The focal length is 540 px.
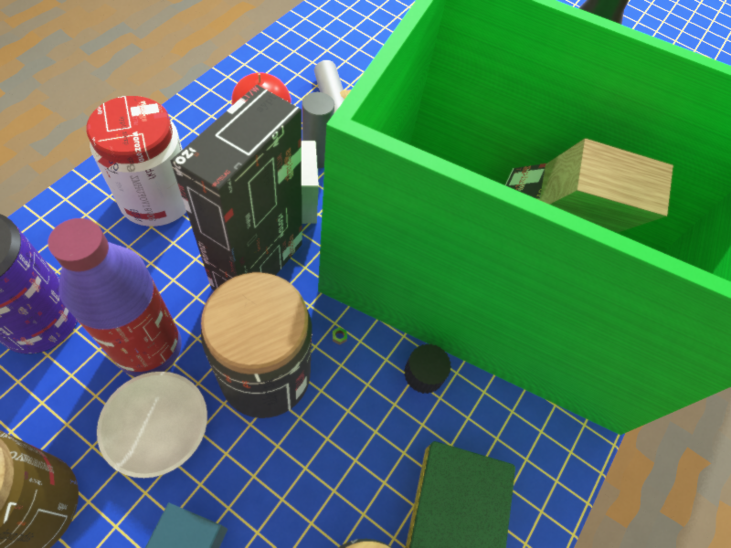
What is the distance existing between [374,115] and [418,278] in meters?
0.125

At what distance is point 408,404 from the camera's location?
0.472m

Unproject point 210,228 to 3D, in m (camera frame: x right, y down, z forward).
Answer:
(-0.113, -0.033, 0.396)

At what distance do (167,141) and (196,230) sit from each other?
10.0 cm

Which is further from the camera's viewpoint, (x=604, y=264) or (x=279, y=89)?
(x=279, y=89)

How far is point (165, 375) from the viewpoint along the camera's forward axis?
0.444 metres

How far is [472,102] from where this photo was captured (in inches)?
19.76

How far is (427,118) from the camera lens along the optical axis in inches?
21.29

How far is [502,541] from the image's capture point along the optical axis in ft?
1.321

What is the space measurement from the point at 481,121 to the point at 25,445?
44.8cm

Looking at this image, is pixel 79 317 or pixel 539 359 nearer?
pixel 79 317

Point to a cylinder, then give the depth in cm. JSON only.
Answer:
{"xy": [316, 121], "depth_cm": 52.6}

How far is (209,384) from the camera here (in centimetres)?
46.3

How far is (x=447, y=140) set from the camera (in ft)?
1.812

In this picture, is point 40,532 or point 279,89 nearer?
point 40,532

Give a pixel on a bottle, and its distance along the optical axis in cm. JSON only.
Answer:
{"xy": [114, 299], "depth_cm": 35.1}

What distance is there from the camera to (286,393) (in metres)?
0.408

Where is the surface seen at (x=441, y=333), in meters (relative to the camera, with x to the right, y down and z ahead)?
(0.067, 0.052, 0.474)

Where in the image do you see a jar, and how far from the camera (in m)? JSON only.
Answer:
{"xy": [138, 158], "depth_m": 0.447}

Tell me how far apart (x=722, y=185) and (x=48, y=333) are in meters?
0.573
